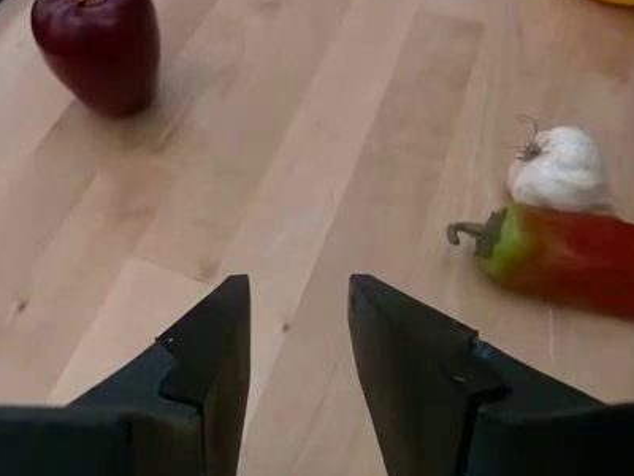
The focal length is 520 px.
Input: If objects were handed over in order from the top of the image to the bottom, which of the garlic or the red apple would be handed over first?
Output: The red apple.
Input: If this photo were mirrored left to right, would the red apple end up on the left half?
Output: No.
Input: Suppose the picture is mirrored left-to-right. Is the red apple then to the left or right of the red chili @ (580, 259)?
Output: Right.
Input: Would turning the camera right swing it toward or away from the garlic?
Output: Toward.
